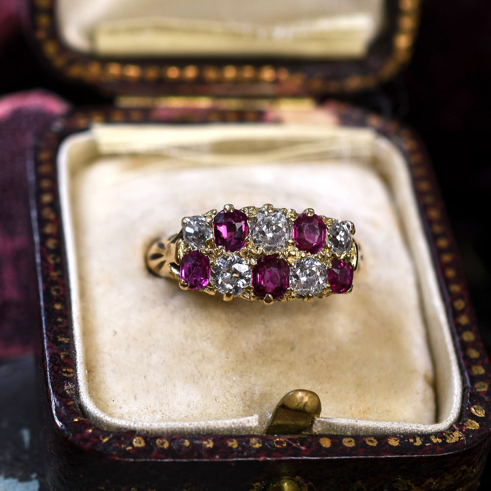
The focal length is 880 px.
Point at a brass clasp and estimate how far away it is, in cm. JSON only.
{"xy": [295, 413], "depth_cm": 7.3}
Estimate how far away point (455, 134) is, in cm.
12.6
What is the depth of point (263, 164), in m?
0.098
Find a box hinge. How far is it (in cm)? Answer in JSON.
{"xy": [217, 102], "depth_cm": 10.9}
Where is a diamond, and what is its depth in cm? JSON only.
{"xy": [270, 229], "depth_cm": 7.7}
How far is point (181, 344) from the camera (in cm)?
7.8
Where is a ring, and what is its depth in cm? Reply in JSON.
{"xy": [259, 254], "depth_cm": 7.7}
